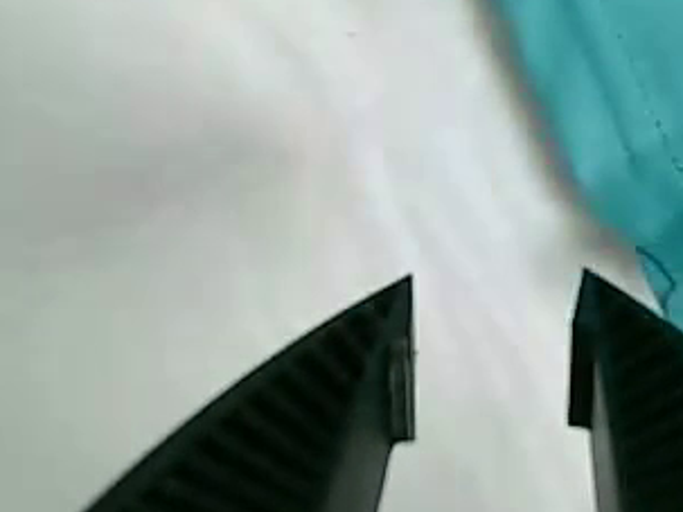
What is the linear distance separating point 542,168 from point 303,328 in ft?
0.21

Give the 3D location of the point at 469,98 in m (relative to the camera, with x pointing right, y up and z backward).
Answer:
(0.025, 0.031, -0.197)

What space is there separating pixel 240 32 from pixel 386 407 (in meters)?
0.10

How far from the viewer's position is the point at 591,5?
17.4cm

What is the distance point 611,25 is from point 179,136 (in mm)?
94

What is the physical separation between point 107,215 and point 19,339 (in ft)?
0.13

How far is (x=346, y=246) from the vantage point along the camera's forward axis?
0.22m

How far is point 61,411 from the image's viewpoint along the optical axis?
0.833ft

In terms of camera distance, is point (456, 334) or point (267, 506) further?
point (456, 334)

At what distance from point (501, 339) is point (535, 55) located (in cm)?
6.4

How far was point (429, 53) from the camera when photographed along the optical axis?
19.6cm

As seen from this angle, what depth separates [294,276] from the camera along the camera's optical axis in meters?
0.22

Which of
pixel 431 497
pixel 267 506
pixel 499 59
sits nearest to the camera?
pixel 267 506

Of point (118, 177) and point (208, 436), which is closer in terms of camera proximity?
point (208, 436)

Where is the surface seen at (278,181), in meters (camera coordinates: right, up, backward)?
(-0.013, 0.016, -0.216)

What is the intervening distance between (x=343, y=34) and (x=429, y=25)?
0.02m

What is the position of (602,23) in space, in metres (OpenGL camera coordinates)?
(0.046, 0.041, -0.174)

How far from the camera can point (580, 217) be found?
0.653 ft

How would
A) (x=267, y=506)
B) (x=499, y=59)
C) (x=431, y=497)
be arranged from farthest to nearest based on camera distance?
(x=431, y=497) > (x=499, y=59) > (x=267, y=506)

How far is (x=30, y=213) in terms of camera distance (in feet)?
0.78

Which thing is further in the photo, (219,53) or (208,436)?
(219,53)

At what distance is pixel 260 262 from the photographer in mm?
224

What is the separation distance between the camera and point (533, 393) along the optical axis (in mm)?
217
